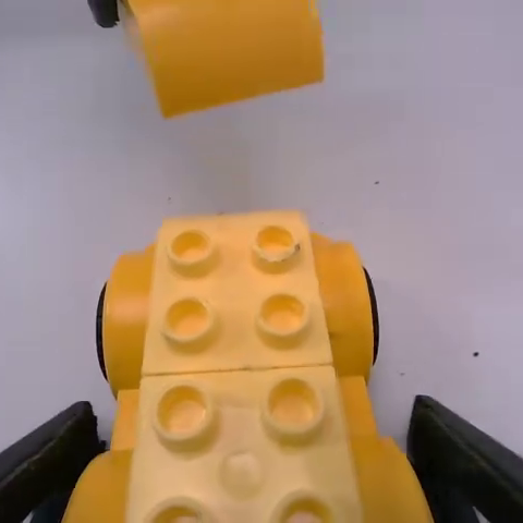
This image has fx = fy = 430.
### Sideways move to line up with the yellow lego block @ (239, 447), please.
left: 0.002 meters

